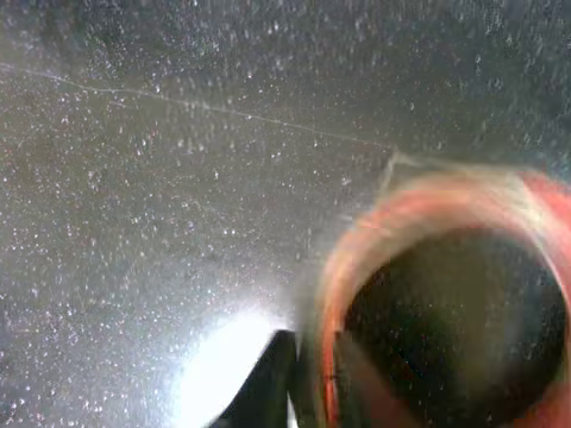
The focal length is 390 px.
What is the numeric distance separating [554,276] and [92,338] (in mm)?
174

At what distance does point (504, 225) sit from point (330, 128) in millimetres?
72

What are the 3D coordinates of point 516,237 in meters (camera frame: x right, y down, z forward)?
(0.079, 0.008, 0.127)

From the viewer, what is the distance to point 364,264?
13.9cm

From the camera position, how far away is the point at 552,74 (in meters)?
0.13

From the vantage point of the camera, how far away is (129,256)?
0.16 meters

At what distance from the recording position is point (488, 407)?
0.12 m

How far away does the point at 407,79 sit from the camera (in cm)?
14.5

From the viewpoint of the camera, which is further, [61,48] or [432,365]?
[61,48]

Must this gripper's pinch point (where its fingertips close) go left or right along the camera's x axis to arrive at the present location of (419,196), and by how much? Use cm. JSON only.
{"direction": "right", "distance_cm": 4.1}

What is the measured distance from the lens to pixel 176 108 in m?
0.17

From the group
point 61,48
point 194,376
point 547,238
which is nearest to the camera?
point 547,238

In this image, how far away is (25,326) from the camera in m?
0.17

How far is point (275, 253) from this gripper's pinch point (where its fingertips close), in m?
0.05

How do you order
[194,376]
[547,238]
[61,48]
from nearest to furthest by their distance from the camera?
1. [547,238]
2. [194,376]
3. [61,48]

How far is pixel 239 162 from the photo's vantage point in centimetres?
15.7

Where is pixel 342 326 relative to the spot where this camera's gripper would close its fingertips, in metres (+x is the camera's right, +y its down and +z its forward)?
(0.013, 0.009, 0.039)

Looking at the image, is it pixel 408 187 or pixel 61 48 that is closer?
pixel 408 187

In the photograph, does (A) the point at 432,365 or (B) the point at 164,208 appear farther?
(B) the point at 164,208

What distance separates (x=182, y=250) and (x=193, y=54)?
0.274 ft

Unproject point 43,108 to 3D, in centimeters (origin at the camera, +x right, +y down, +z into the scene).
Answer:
(-10.9, -4.8, 18.4)

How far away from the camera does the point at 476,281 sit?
5.06 inches

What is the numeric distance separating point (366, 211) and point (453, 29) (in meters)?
0.08

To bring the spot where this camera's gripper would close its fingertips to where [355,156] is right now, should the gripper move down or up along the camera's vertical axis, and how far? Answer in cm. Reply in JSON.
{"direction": "up", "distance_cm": 5.3}

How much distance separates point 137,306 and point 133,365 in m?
0.02

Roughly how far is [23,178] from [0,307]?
5.6 cm

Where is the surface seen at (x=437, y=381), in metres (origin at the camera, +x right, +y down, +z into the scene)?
(0.051, 0.057, 0.127)
